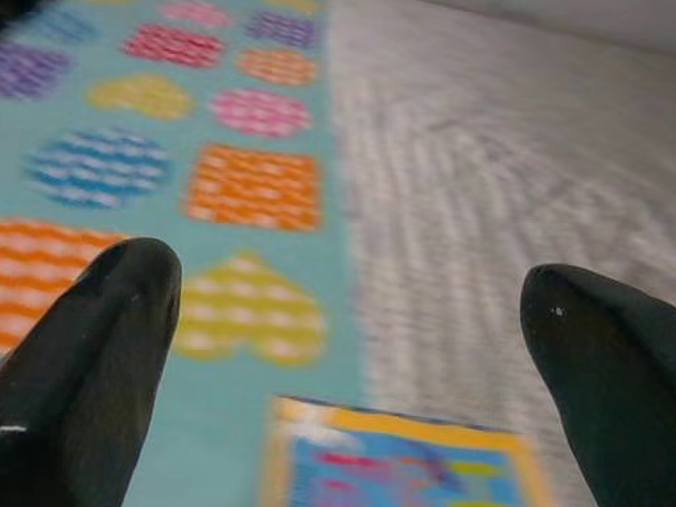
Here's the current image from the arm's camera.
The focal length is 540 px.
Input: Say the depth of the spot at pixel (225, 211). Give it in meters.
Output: approx. 0.505 meters
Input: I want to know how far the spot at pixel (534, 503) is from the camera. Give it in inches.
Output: approx. 13.6 inches
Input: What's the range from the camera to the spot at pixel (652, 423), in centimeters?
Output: approx. 6.8 centimeters
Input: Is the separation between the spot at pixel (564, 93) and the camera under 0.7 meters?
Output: nope
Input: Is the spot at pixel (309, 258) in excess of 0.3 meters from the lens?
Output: yep
